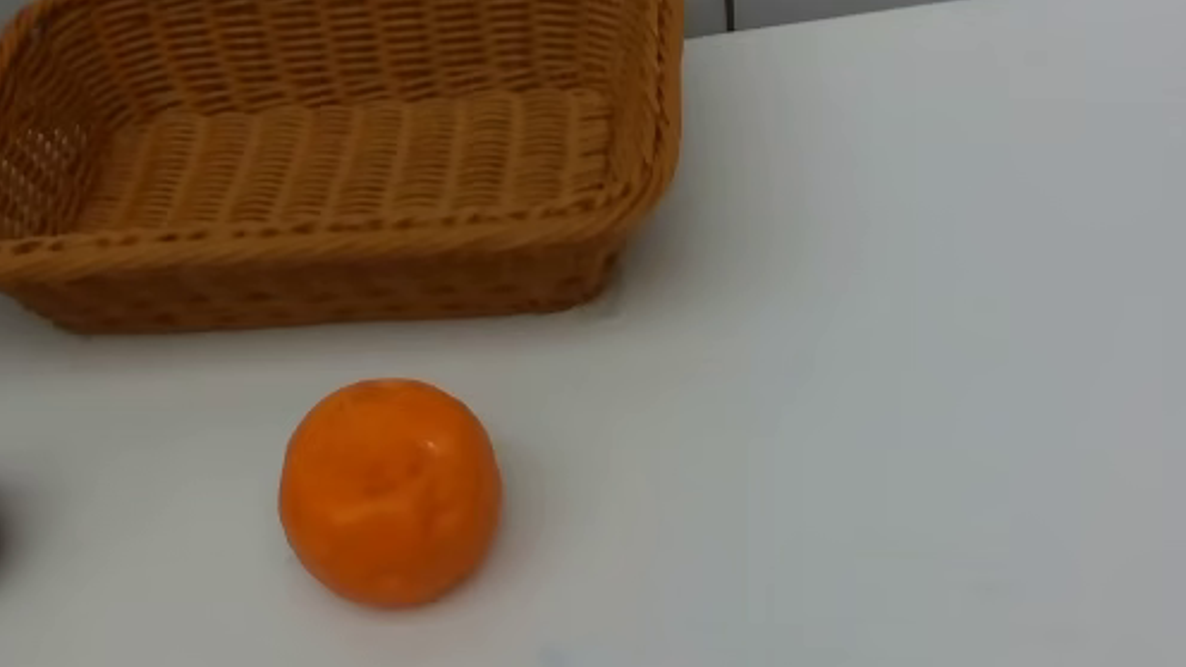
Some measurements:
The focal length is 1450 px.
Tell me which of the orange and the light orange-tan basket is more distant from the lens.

Probably the light orange-tan basket.

